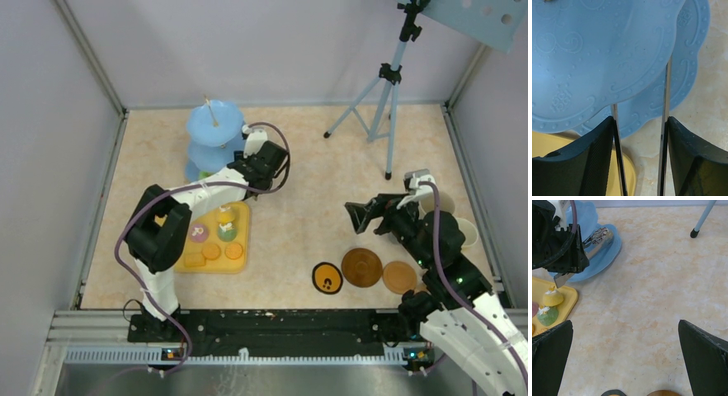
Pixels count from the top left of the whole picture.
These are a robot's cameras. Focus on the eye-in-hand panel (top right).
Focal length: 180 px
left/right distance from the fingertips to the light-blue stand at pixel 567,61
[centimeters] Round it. That's 5 centimeters left.
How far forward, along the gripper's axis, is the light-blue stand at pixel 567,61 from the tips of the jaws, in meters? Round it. Roughly 0.02 meters ahead of the tips.
